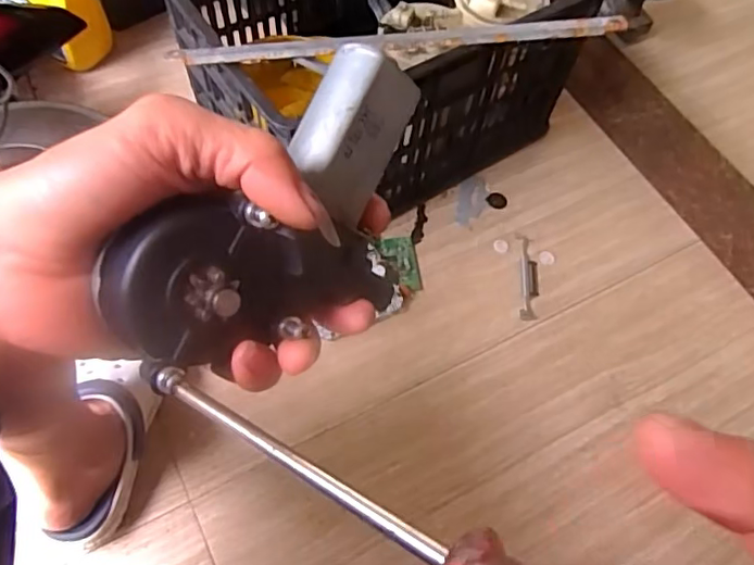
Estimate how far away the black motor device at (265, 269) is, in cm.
23.8
